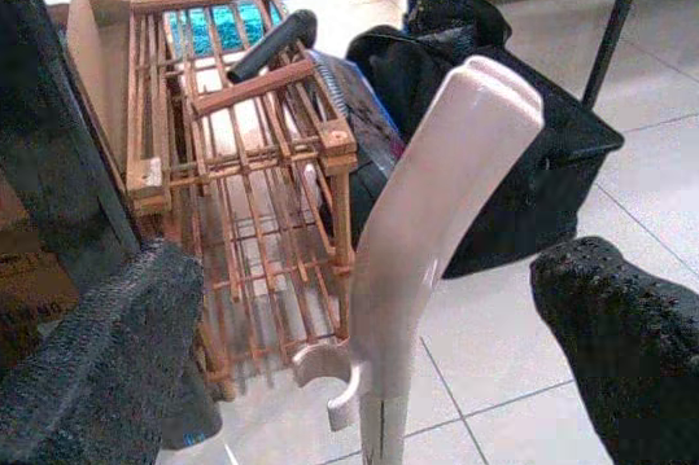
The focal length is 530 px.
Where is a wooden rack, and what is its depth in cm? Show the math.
Position in the image: (234, 166)
Endpoints: (136, 214), (343, 122)
Size in the image = √((343 − 136)² + (214 − 122)²) = 227 px
Actual size ≈ 25.1 cm
Depth = focal length × actual size / size in the image = 530 × 25.1 / 227 = 58.6 cm
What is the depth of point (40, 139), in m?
0.423
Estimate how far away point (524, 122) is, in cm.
9.1
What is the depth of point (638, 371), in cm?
7.4
